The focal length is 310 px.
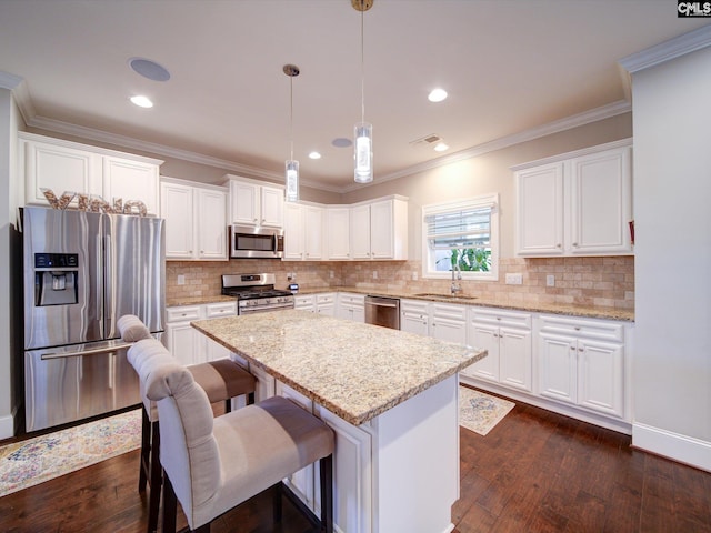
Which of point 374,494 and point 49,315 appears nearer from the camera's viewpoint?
point 374,494

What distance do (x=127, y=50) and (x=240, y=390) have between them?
240 centimetres

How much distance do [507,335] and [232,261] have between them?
3.64m

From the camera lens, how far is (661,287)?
82.7 inches

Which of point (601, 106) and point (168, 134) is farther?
point (168, 134)

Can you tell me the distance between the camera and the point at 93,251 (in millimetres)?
2697

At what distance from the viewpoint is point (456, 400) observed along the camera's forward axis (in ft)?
4.93

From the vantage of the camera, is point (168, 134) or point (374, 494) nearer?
point (374, 494)

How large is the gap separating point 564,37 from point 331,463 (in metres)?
2.83

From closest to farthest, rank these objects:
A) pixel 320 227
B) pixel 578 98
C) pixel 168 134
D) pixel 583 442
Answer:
pixel 583 442 → pixel 578 98 → pixel 168 134 → pixel 320 227

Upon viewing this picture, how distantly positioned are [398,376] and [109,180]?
3.46 meters

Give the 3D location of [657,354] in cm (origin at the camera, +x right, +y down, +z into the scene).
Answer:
(210, 61, 212)

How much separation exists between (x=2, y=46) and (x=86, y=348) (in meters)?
2.26

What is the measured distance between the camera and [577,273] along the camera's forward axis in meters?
3.05

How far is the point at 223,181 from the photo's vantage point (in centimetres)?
417

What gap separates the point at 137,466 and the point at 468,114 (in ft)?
12.9

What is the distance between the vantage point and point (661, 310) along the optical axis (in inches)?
82.9

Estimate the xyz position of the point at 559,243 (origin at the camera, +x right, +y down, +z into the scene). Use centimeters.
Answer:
(193, -22, 289)

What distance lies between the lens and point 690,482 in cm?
187

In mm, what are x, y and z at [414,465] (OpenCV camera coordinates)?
(247, 828, 1269)

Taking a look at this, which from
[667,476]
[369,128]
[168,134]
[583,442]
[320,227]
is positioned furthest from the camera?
[320,227]

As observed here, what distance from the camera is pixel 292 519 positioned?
161 centimetres

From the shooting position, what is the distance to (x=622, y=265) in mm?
2787
